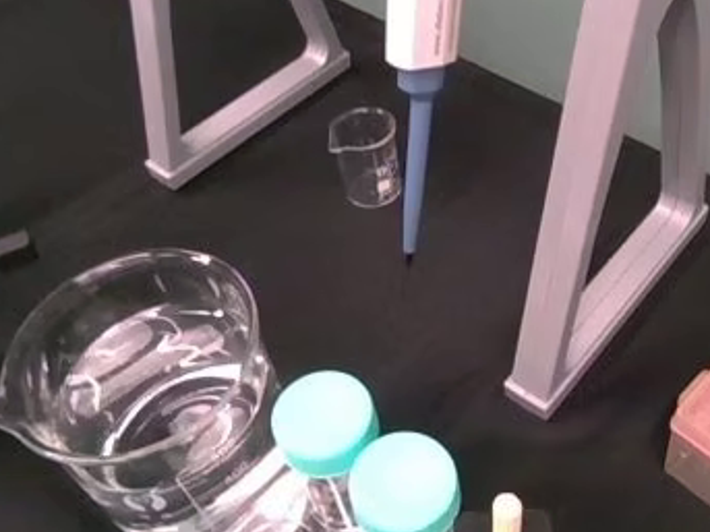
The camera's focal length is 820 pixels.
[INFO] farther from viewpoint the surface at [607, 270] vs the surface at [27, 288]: the surface at [27, 288]
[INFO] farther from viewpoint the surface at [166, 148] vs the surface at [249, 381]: the surface at [166, 148]
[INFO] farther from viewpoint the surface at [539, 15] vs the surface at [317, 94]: the surface at [539, 15]
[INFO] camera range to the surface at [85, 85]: 24.6 inches
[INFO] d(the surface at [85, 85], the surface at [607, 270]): 16.2 inches
